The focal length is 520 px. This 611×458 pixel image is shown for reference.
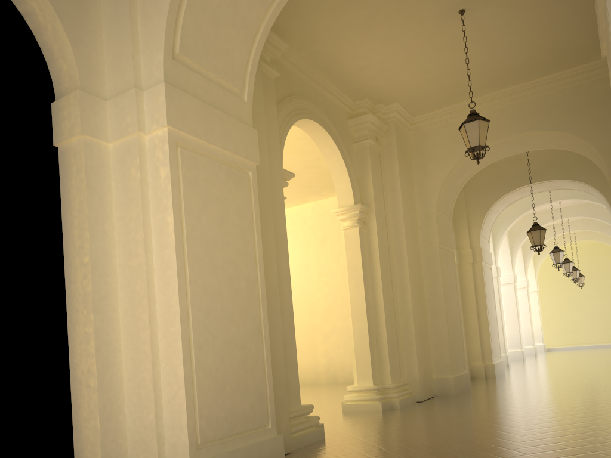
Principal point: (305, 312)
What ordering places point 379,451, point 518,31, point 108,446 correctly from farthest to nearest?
point 518,31, point 379,451, point 108,446

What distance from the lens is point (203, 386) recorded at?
4997mm

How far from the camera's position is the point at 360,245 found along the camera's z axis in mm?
10944

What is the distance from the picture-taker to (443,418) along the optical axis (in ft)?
28.8

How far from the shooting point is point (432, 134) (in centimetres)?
1233

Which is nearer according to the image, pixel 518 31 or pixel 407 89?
pixel 518 31

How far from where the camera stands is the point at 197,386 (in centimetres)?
494

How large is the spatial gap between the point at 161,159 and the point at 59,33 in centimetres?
152

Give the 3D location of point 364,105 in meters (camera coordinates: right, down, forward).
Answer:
(1.27, -4.47, 11.29)

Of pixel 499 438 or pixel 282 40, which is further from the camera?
pixel 282 40

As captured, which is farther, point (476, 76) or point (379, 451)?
point (476, 76)

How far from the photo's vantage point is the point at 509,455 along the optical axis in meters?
5.84

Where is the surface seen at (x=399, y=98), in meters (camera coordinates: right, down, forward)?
(2.04, -4.64, 11.35)

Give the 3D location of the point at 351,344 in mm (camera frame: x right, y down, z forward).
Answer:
(1007, 712, 11378)

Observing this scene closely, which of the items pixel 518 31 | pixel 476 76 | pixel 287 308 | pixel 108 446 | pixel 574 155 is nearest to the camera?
pixel 108 446

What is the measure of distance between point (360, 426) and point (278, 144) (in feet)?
15.5

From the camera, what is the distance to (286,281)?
7868 millimetres

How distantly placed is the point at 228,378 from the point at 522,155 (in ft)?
44.4

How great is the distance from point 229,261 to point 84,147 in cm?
175

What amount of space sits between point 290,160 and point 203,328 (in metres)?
10.7

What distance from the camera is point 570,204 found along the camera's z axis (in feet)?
74.4

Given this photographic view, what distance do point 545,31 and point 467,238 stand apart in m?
7.50

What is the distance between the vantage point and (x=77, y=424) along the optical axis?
4.96 meters
